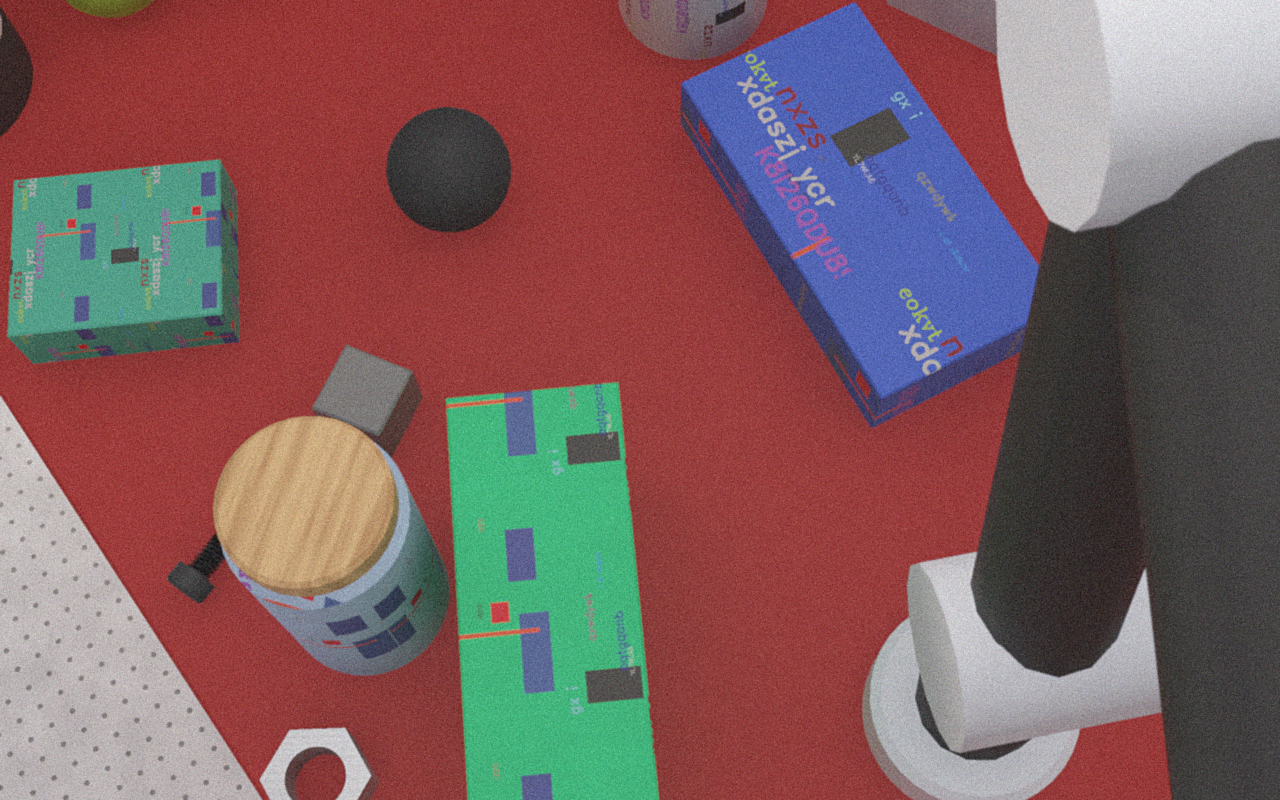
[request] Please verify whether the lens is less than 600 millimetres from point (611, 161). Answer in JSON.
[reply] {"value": false}
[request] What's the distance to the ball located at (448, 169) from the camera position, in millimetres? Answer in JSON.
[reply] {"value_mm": 698}
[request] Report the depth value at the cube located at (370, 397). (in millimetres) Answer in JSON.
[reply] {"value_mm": 681}
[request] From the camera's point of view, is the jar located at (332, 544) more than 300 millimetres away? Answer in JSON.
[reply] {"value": true}
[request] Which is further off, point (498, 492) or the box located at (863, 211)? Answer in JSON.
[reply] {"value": "box located at (863, 211)"}
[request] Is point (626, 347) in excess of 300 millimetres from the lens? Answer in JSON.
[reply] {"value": true}
